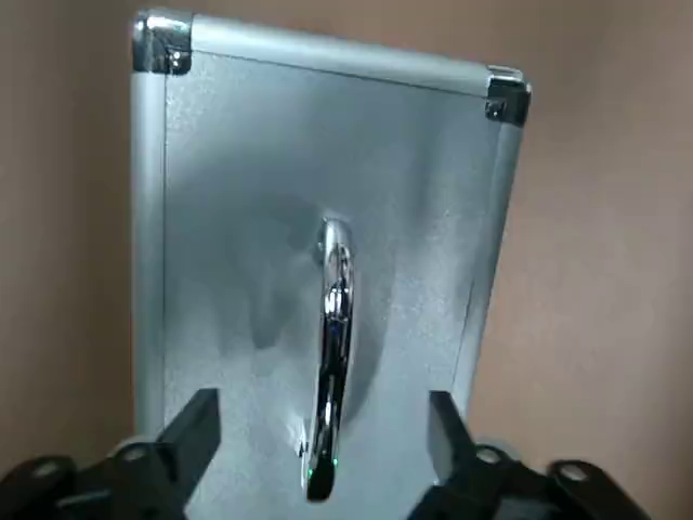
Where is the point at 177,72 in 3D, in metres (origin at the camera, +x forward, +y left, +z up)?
(0.147, 0.060, 0.068)

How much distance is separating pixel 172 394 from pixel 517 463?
13.9 centimetres

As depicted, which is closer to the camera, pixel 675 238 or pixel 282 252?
pixel 282 252

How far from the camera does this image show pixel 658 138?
353 mm

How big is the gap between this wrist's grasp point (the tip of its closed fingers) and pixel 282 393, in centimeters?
3.6

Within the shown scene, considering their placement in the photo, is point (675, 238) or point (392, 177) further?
point (675, 238)

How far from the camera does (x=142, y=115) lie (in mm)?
149

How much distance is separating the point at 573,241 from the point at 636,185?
72 mm

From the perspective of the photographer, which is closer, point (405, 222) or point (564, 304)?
point (405, 222)

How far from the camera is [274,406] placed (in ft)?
0.61

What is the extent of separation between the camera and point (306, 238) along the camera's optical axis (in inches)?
6.65

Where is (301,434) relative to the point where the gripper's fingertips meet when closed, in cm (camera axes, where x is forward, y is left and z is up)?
(3.6, 1.3, -2.7)

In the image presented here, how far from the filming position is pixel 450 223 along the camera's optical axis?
17.7 cm

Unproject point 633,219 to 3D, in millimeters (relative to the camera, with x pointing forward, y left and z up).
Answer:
(369, -253, 41)

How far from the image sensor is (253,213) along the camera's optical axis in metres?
0.16

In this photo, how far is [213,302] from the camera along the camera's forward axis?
169mm

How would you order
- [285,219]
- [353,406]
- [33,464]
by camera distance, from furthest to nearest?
[353,406]
[285,219]
[33,464]

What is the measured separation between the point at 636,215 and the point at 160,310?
0.39 meters

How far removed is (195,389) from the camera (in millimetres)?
178

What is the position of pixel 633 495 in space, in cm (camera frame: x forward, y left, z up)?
(45.4, -31.1, -25.0)

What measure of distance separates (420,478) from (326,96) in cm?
18.3

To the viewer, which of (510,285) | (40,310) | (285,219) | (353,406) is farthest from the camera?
(510,285)

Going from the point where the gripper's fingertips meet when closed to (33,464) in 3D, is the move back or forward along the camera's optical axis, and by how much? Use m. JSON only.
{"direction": "back", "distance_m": 0.062}

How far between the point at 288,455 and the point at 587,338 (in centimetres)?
32.3

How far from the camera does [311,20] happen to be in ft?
0.95

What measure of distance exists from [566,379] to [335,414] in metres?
0.34

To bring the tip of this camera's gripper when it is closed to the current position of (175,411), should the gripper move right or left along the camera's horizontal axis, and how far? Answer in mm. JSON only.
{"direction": "left", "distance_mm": 66}
